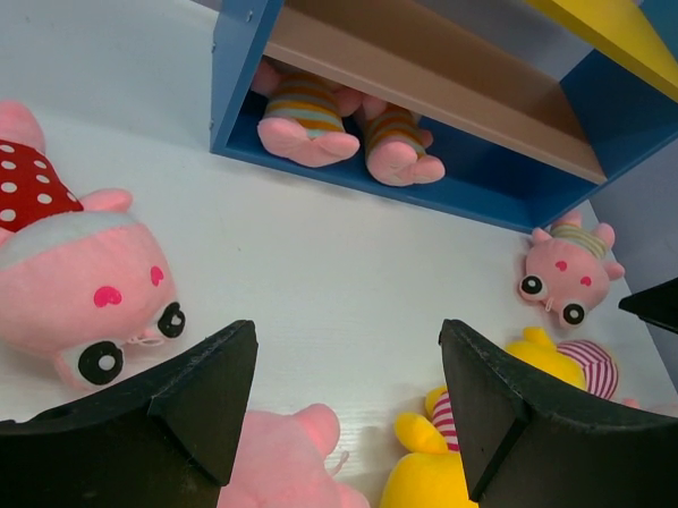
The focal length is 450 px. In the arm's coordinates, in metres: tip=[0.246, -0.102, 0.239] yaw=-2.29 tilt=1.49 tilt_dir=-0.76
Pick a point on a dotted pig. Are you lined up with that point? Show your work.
Dotted pig: pixel (81, 271)
Going straight down, the gripper lands at: (198, 458)
Gap right in the image ≈ -0.102 m
Gap up in the image ≈ 0.079 m
Image right, in the arm's axes = (cos(yaw), sin(yaw)) = (cos(-2.29), sin(-2.29)) = (-0.659, -0.752)
Image up, in the arm's axes = (-sin(yaw), cos(yaw)) = (0.752, -0.659)
Move = gap right × image right + gap up × image up = -0.102 × (-0.659, -0.752) + 0.079 × (0.752, -0.659) = (0.127, 0.025) m
New position = tip + move = (0.246, -0.102) + (0.127, 0.025) = (0.373, -0.077) m
Length of the move = √(0.127² + 0.025²) = 0.129 m
Lined up (within 0.02 m)? 0.129 ≥ 0.02, so no
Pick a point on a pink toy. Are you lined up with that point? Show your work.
Pink toy: pixel (282, 476)
Going straight down, the gripper lands at: (198, 458)
Gap right in the image ≈ 0.037 m
Gap up in the image ≈ -0.021 m
Image right, in the arm's axes = (cos(yaw), sin(yaw)) = (cos(-2.29), sin(-2.29)) = (-0.659, -0.752)
Image up, in the arm's axes = (-sin(yaw), cos(yaw)) = (0.752, -0.659)
Move = gap right × image right + gap up × image up = 0.037 × (-0.659, -0.752) + (-0.021) × (0.752, -0.659) = (-0.040, -0.014) m
New position = tip + move = (0.246, -0.102) + (-0.040, -0.014) = (0.206, -0.116) m
Length of the move = √((-0.040)² + (-0.014)²) = 0.042 m
Lined up (within 0.02 m)? 0.042 ≥ 0.02, so no
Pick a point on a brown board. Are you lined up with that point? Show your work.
Brown board: pixel (431, 86)
Going straight down, the gripper lands at: (198, 458)
Gap right in the image ≈ 0.132 m
Gap up in the image ≈ 0.351 m
Image right, in the arm's axes = (cos(yaw), sin(yaw)) = (cos(-2.29), sin(-2.29)) = (-0.659, -0.752)
Image up, in the arm's axes = (-sin(yaw), cos(yaw)) = (0.752, -0.659)
Move = gap right × image right + gap up × image up = 0.132 × (-0.659, -0.752) + 0.351 × (0.752, -0.659) = (0.177, -0.331) m
New position = tip + move = (0.246, -0.102) + (0.177, -0.331) = (0.423, -0.433) m
Length of the move = √(0.177² + (-0.331)²) = 0.375 m
Lined up (within 0.02 m)? 0.375 ≥ 0.02, so no
